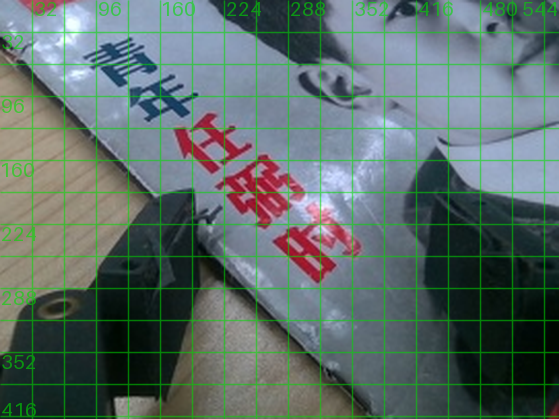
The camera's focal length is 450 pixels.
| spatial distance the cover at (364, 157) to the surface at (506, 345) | 5.2 centimeters |
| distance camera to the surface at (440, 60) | 12.9 centimeters |
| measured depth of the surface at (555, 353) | 6.7 centimeters |
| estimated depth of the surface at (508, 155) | 11.0 centimeters |
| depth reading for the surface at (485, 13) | 14.2 centimeters |
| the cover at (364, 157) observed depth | 10.6 centimeters |
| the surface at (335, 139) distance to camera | 10.9 centimeters |
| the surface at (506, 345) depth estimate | 6.8 centimeters |
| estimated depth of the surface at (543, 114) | 11.9 centimeters |
